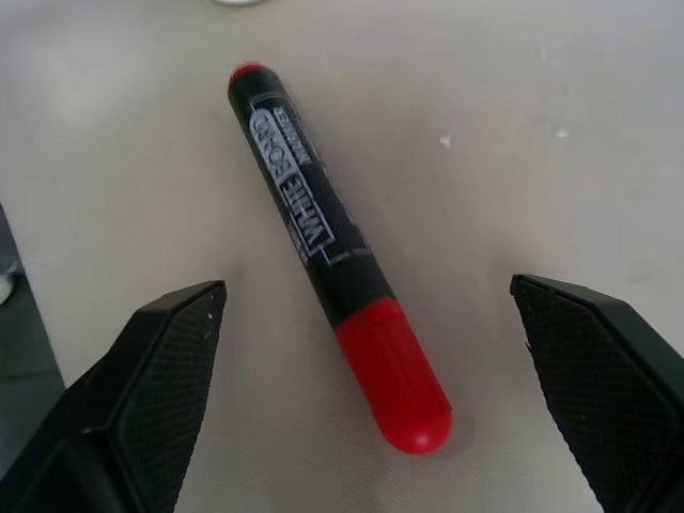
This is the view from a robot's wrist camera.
**how wide would u say the red marker seen at x=333, y=251 is**
1.9 centimetres

